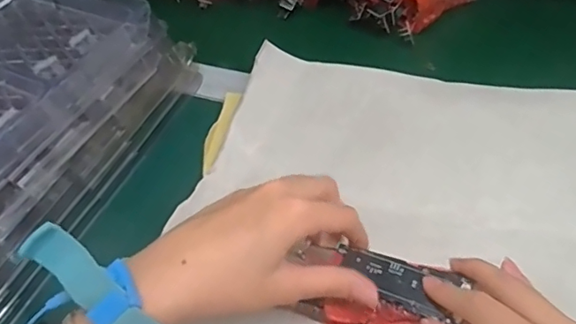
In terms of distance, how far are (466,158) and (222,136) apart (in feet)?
0.660

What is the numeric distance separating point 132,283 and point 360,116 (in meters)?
0.248

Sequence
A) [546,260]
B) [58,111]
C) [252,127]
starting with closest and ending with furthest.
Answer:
[546,260] < [58,111] < [252,127]

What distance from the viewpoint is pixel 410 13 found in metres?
0.527

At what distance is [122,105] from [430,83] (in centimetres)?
26.0

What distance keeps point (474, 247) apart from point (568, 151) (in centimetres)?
10.9

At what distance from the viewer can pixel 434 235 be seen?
383 millimetres

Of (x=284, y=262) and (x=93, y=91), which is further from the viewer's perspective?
(x=93, y=91)

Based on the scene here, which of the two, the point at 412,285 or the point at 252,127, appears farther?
the point at 252,127

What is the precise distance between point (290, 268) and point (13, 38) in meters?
0.344

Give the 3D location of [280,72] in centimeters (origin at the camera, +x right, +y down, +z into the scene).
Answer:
(-0.6, -8.0, 47.6)

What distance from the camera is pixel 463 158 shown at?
414 mm

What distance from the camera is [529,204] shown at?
37.9 centimetres

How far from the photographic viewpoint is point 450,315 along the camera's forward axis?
0.302 meters

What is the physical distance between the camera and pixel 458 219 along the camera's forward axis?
1.265 ft

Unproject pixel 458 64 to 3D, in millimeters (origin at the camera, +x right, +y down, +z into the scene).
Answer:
(167, -96, 510)

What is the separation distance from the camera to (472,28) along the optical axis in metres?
0.535

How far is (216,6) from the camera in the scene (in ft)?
2.047

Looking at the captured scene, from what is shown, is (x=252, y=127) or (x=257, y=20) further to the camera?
(x=257, y=20)

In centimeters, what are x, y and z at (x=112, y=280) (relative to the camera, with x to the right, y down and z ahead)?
(-8.4, 5.6, 26.7)

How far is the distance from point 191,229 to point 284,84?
0.217 m

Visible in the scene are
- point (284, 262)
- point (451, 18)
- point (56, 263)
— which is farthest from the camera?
point (451, 18)

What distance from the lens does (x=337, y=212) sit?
11.95 inches
